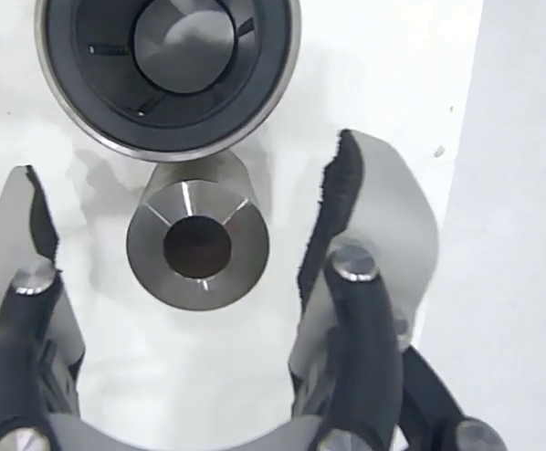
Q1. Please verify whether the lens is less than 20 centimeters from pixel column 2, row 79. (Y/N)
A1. Y.

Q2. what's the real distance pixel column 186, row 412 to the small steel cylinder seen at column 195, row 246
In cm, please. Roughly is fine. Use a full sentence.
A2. Going straight from pixel column 186, row 412 to the small steel cylinder seen at column 195, row 246 covers 11 centimeters.

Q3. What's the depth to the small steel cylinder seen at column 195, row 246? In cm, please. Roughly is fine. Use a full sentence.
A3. Measured from the camera, the small steel cylinder seen at column 195, row 246 is 11 centimeters away.

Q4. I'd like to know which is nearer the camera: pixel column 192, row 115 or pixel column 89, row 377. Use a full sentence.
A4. Between pixel column 89, row 377 and pixel column 192, row 115, the nearer to the camera turns out to be pixel column 192, row 115.

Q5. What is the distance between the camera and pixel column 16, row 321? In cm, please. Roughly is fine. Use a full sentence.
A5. In this image, the depth of pixel column 16, row 321 is roughly 8 centimeters.

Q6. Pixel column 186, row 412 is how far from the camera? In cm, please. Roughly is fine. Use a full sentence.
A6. Pixel column 186, row 412 sits 19 centimeters from the camera.

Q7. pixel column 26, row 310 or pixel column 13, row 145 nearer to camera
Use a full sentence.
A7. Checking pixel column 26, row 310 against pixel column 13, row 145, the one with less depth is pixel column 26, row 310.

